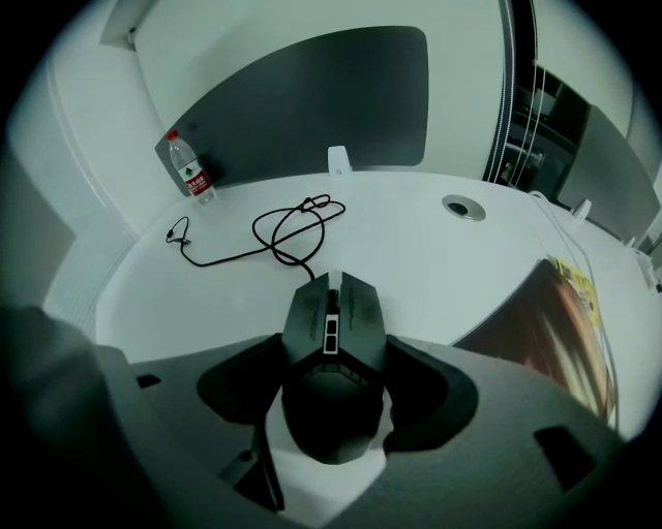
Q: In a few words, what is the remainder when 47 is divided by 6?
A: The remainder is five.
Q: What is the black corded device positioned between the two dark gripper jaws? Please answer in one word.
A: Mouse
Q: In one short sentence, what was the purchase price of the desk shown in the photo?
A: The price of the desk cannot be determined from the photo.
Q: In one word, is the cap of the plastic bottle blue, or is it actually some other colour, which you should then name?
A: Red
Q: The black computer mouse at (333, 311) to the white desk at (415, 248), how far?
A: 10.8 cm
